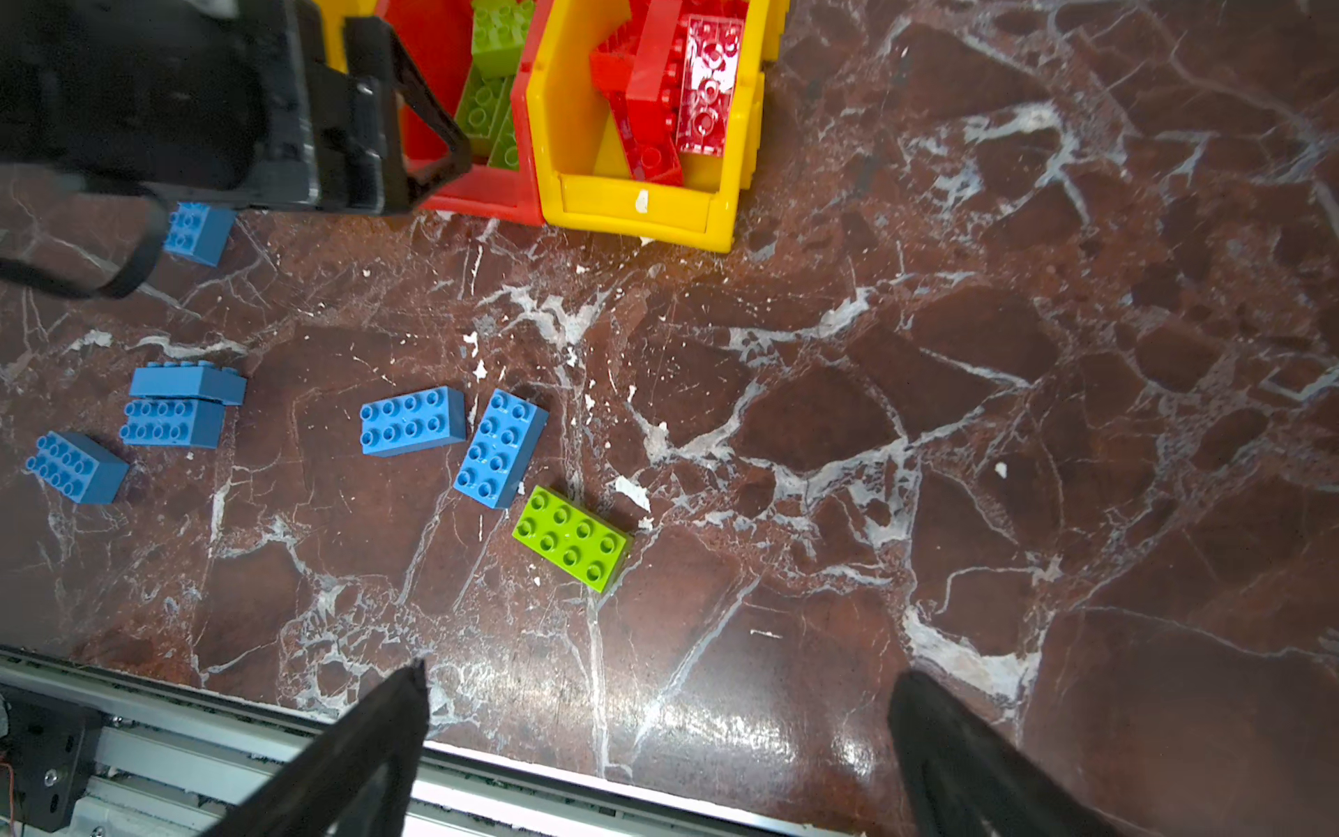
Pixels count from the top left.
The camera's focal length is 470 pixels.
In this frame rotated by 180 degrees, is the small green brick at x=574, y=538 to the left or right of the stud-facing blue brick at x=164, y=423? left
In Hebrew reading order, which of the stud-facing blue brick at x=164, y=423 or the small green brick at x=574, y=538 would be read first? the small green brick
